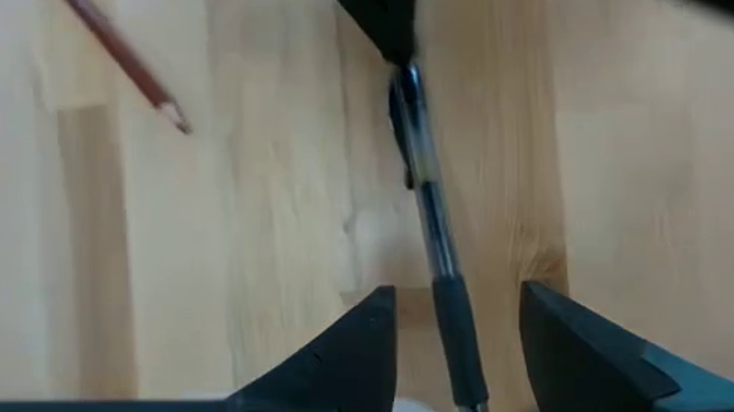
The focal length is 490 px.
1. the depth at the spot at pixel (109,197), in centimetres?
Estimated at 21.5 cm.
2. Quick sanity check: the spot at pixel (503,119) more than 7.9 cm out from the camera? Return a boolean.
true
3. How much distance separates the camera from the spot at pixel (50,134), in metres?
Maybe 0.224 m.
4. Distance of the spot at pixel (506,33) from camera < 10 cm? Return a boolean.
false
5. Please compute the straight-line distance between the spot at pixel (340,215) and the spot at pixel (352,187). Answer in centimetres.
1.2 cm
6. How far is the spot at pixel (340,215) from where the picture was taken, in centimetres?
Roughly 18.8 cm.
